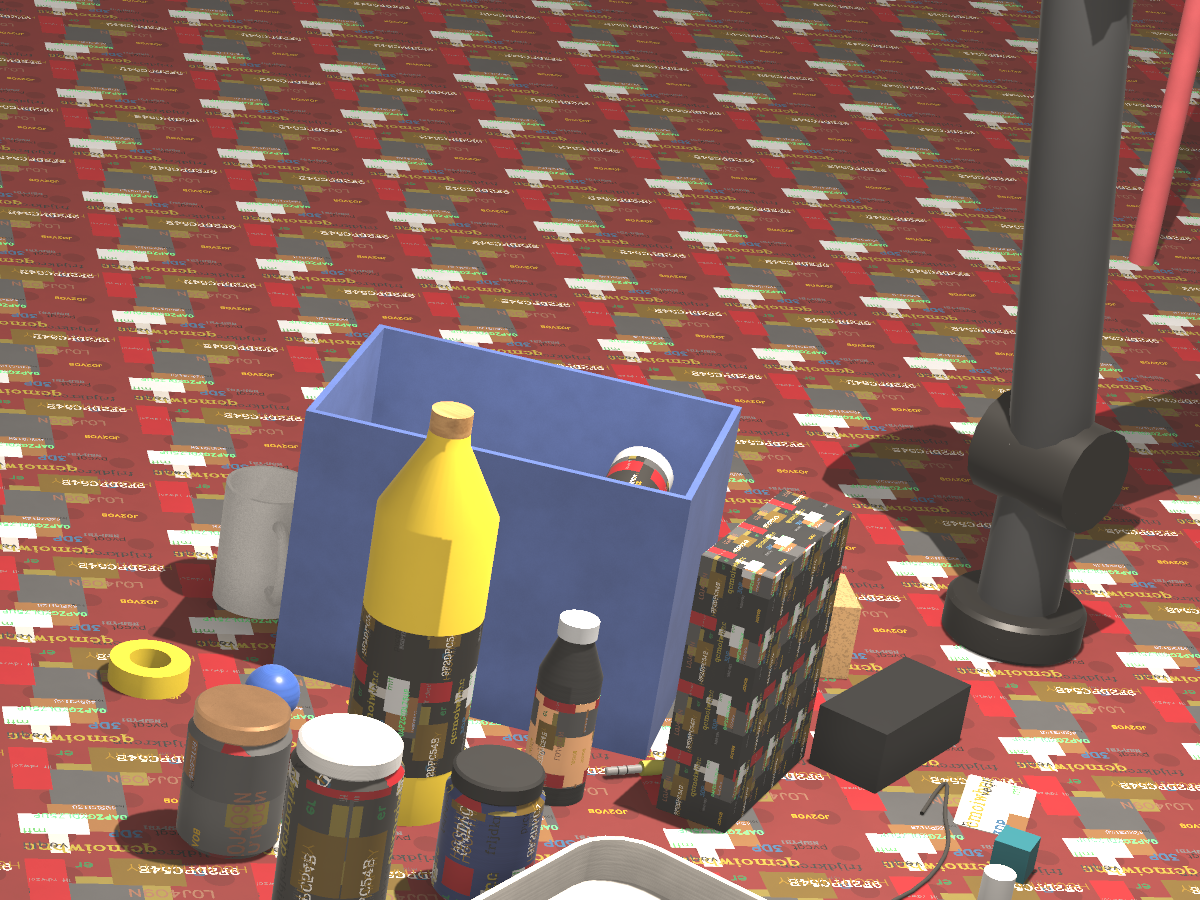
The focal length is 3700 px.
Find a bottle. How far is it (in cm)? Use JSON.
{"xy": [567, 708], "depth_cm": 270.6}
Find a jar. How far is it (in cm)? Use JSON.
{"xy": [235, 771], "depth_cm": 256.3}
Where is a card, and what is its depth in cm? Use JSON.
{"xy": [994, 805], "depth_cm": 284.4}
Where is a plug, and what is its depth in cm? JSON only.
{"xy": [639, 768], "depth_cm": 279.7}
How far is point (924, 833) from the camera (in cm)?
278.7
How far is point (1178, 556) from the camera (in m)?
3.339
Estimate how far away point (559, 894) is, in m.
2.616
